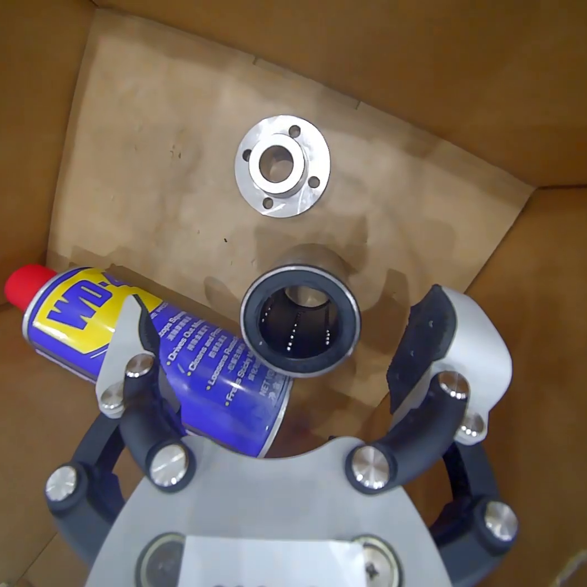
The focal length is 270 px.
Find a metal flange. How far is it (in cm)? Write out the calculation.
Location: (283, 165)
Endpoints: (282, 115), (282, 217)
Size in the image = 217 - 115 = 102 px
Physical size ≈ 5.4 cm
Depth = focal length * physical size / size in the image = 270 * 5.4 / 102 = 14.3 cm
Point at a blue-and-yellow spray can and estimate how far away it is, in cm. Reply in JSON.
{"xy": [74, 312], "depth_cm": 14.2}
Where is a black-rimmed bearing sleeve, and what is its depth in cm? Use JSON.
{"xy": [299, 327], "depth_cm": 14.3}
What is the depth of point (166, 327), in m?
0.147
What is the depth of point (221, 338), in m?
0.155
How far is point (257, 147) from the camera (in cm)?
13.3
